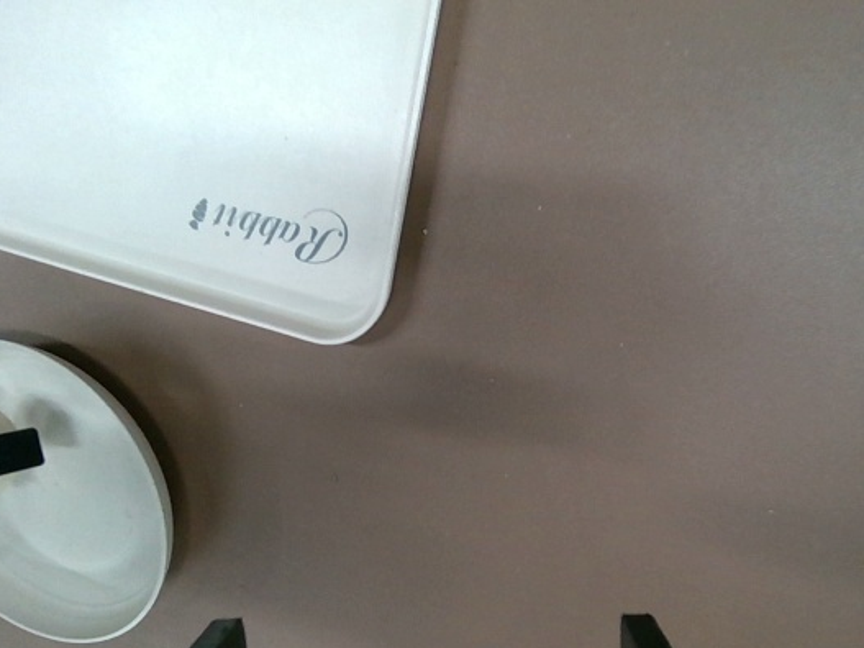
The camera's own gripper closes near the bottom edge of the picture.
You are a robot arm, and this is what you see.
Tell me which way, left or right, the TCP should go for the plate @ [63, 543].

left

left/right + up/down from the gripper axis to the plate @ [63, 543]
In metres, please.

0.257 left / 0.065 down

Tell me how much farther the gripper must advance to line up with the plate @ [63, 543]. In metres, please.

0.243

